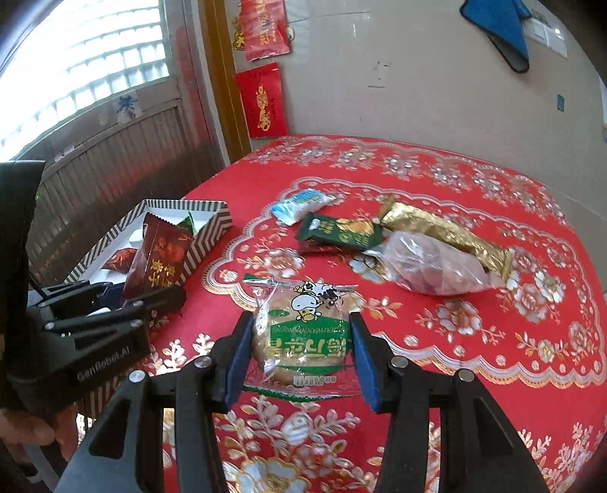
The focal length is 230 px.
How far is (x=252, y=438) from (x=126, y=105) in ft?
2.280

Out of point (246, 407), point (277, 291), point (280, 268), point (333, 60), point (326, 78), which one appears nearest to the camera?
point (277, 291)

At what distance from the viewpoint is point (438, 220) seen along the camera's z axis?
227 millimetres

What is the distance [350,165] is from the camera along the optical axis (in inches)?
17.02

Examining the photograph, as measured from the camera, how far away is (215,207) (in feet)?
1.025

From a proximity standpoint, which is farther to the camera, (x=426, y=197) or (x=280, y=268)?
(x=426, y=197)

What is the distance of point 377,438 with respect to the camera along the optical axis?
121 millimetres

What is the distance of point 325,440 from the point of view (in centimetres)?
12.6

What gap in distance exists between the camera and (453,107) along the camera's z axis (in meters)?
0.409

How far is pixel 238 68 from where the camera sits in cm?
57.2

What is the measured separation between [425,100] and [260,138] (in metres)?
0.552

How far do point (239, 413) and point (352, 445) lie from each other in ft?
0.286

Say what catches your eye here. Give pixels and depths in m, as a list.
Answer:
- dark green packet (337,231): 0.252 m
- gold bar packet (444,231): 0.217 m
- red flowered tablecloth (474,360): 0.144 m
- light blue packet (299,205): 0.302 m

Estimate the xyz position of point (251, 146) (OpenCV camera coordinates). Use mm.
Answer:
(-181, -404, 785)

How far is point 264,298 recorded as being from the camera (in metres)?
0.114

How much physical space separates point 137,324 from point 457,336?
0.236 m

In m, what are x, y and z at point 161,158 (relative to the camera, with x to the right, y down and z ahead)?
(-0.397, -0.279, 0.537)

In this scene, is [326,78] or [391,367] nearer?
[391,367]
